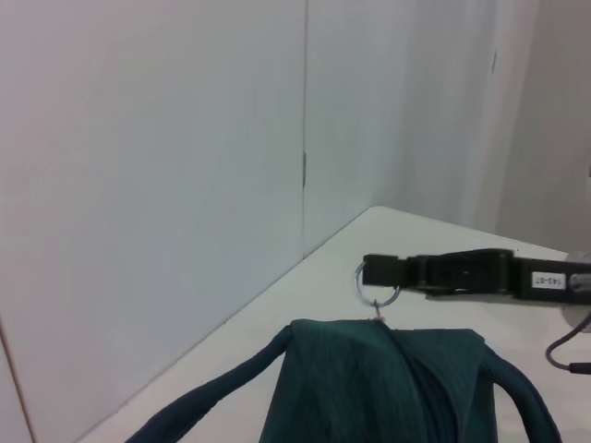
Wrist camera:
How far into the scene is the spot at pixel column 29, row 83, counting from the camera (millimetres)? Approximately 353 millimetres.
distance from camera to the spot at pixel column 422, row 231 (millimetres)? Approximately 818 millimetres.
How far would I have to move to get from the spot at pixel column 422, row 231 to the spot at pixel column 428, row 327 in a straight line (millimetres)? Approximately 222 millimetres.
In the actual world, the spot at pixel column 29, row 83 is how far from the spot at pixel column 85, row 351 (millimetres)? Approximately 219 millimetres.
